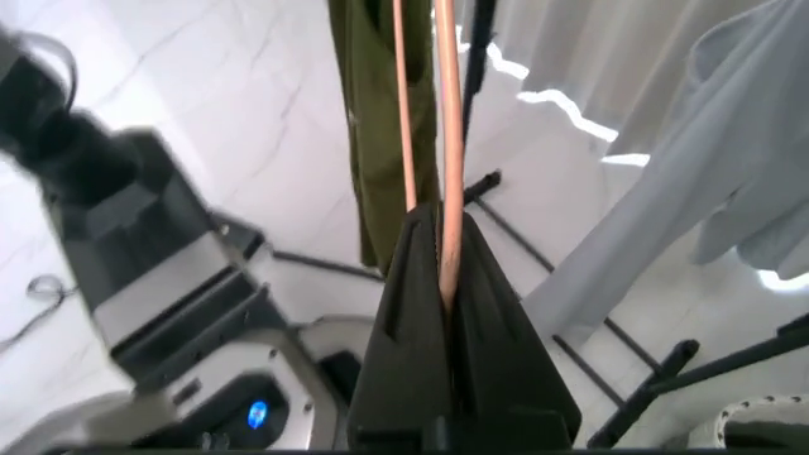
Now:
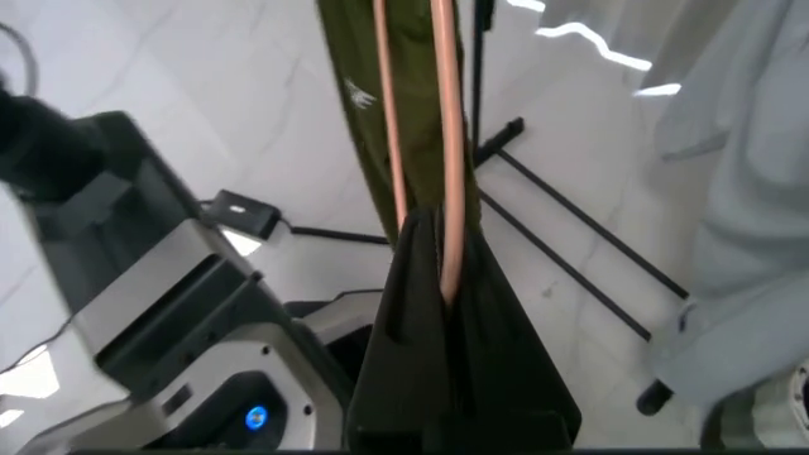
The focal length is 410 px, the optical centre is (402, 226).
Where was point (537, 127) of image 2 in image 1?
[513, 180]
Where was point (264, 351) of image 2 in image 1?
[271, 354]
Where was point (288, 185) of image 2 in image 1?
[274, 211]
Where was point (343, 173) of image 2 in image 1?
[328, 205]
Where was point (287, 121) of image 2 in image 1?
[279, 151]
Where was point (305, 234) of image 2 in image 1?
[286, 259]
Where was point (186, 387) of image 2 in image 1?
[195, 381]
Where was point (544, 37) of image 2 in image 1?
[523, 102]
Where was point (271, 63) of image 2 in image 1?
[268, 95]
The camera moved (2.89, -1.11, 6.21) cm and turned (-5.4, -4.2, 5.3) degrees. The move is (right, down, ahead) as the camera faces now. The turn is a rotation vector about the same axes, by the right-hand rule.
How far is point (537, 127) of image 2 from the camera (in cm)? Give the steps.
In image 1: (513, 180)
Lens distortion: small
Corrected for the turn = (513, 180) rotated by (5.4, 4.2, -5.3) degrees = (541, 127)
Disparity in x = 541 − 537 = 4 px, too small to triangulate
Depth by eye ≈ 123.5 cm
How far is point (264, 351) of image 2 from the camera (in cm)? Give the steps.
In image 1: (271, 354)
Lens distortion: small
Corrected for the turn = (271, 354) rotated by (5.4, 4.2, -5.3) degrees = (316, 320)
Disparity in x = 316 − 264 = 52 px
Pixels from centre = 316 − 402 = -86 px
Depth = (focal length × move right − pixels from centre × move ahead) / disparity = (410 × 2.89 − (-86) × 6.21) / 52 = (1184.9 − (-534.06)) / 52 = 1718.96 / 52 = 33.1 cm
